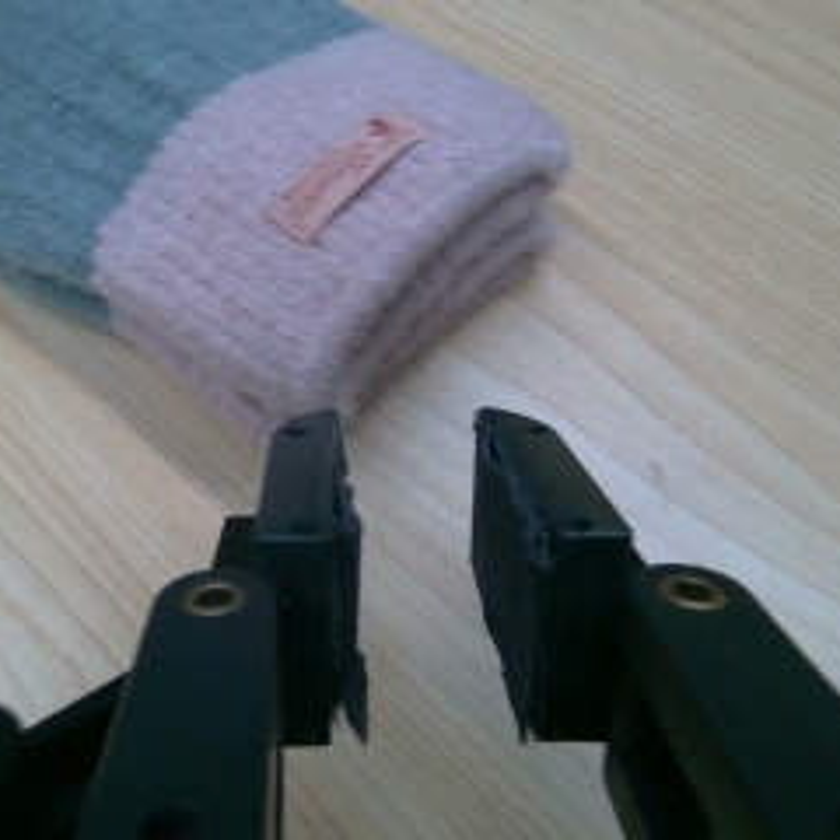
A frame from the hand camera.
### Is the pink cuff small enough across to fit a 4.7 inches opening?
Yes.

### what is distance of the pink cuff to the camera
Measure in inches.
Roughly 5.1 inches from the viewpoint.

